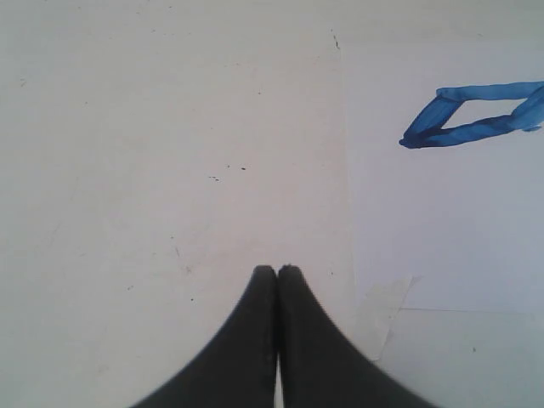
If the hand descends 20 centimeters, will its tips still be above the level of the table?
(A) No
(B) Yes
(A)

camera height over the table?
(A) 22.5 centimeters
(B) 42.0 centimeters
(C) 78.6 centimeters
(A)

